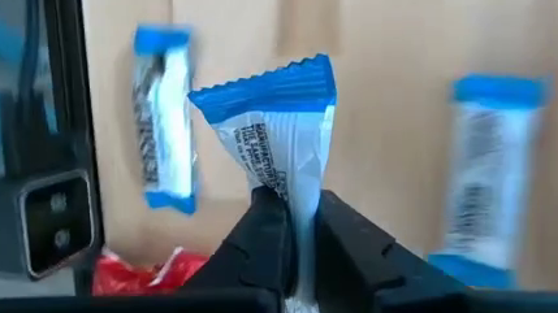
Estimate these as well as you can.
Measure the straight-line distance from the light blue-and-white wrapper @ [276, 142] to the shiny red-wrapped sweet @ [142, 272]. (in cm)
15.5

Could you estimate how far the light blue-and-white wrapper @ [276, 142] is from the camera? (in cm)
9.6

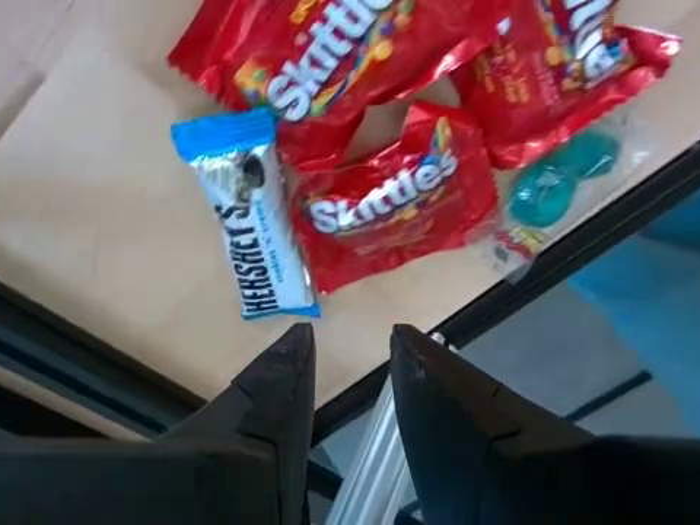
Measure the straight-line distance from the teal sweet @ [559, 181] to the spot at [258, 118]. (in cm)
11.7

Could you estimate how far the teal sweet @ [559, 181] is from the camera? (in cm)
18.9

